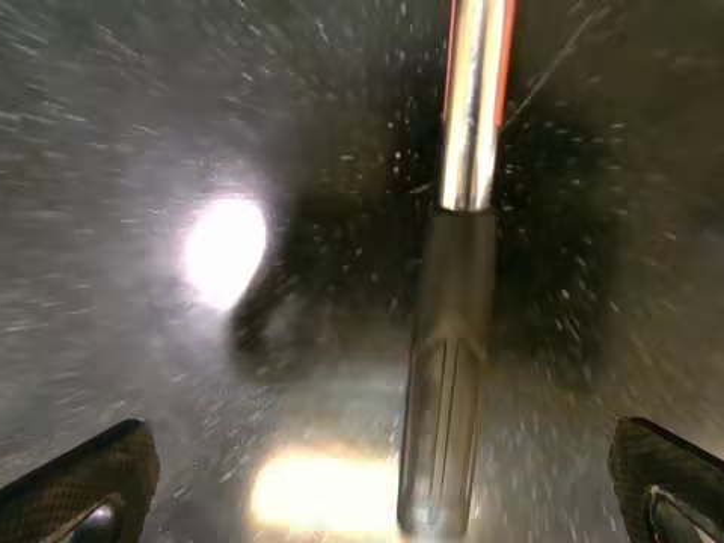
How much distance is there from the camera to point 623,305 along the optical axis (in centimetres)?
10.9

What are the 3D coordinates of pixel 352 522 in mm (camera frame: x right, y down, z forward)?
(-3, 70, 137)

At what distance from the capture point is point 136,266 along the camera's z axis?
0.124m

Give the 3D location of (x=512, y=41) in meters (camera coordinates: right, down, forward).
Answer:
(0.030, -0.046, 0.098)

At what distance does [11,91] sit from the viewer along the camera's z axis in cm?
11.6

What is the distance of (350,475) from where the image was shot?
132mm

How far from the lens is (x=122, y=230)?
0.122 meters

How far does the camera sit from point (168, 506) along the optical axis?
0.145m

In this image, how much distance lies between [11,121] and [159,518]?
113mm

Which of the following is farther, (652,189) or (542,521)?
(542,521)

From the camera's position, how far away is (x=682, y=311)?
0.355 feet

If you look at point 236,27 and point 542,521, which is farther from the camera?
point 542,521

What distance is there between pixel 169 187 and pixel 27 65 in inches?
1.59

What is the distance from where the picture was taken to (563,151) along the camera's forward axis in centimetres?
10.2

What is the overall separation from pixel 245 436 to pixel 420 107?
0.095 metres

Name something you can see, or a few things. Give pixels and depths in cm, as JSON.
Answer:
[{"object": "dark grip", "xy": [442, 362], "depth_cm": 10.4}, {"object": "metal shaft", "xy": [474, 104], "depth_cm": 9.3}]
